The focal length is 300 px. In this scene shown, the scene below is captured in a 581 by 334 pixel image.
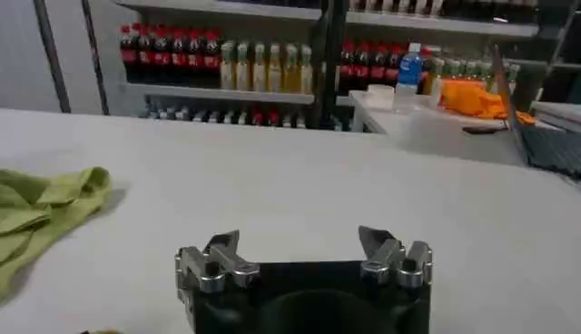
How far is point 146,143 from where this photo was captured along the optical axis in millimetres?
578

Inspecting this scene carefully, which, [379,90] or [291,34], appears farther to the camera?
[291,34]

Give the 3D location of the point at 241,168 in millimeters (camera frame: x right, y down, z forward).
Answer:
(-90, -8, 511)

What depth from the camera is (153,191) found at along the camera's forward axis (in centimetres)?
42.0

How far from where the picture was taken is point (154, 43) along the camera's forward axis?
1306 mm

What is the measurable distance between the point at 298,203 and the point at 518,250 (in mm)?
276

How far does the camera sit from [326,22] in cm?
119.9

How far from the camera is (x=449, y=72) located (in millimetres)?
1398

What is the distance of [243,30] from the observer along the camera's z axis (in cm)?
157.9

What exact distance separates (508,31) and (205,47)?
135.4cm

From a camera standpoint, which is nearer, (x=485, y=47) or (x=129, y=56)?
(x=129, y=56)

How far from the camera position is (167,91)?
4.422 ft

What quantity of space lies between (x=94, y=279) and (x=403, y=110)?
2.986 feet

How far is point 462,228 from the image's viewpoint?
1.288ft

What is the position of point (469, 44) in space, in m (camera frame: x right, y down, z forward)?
(0.963, -0.705, 1.630)

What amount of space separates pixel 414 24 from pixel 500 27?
38.9 cm

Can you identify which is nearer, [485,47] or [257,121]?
[257,121]
